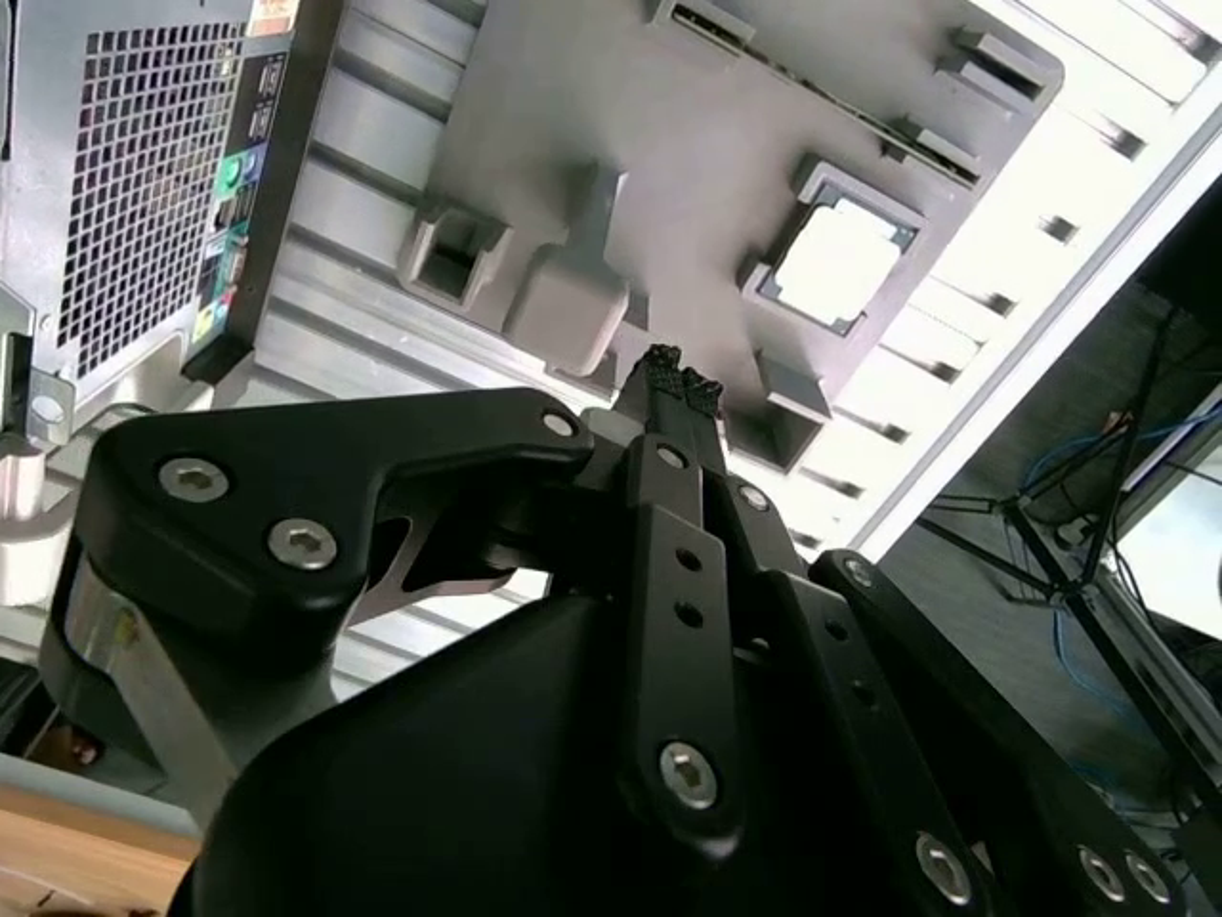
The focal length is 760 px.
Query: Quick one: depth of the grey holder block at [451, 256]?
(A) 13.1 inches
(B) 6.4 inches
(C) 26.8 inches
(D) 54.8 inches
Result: A
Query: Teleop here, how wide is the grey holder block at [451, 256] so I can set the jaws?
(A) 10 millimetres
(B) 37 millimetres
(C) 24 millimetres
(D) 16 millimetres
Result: B
